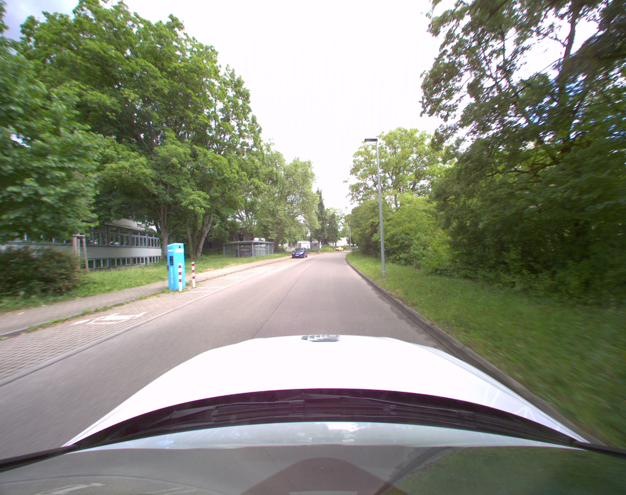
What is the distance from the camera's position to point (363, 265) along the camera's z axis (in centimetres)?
1537

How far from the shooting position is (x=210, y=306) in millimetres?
6429

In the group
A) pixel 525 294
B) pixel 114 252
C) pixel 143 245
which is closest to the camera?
pixel 525 294

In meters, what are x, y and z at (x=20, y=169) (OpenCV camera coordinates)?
(-6.94, -1.76, 5.48)

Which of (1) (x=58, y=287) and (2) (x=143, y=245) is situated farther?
(2) (x=143, y=245)

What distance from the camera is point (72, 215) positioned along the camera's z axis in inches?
254

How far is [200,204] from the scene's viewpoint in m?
17.2

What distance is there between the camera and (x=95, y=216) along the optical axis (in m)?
8.14

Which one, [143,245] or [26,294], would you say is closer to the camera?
[26,294]

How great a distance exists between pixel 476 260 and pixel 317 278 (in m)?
6.65

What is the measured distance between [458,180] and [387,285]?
151 inches

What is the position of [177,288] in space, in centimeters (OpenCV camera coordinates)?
(-522, 158, 876)

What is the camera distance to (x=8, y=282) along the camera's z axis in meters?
6.62

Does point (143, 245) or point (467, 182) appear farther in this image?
point (143, 245)

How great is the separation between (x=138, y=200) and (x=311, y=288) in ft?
57.7

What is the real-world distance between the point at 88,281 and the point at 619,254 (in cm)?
1551

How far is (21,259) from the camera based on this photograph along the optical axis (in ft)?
23.3

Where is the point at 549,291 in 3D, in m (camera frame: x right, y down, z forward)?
(5.68, 1.09, 5.73)

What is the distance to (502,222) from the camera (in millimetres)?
7547

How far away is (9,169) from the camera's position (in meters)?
5.20

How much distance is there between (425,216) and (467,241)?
788cm

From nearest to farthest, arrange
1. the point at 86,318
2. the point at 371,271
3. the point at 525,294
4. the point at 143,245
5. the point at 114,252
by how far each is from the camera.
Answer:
the point at 86,318 → the point at 525,294 → the point at 371,271 → the point at 114,252 → the point at 143,245

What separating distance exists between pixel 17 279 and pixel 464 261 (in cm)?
1449
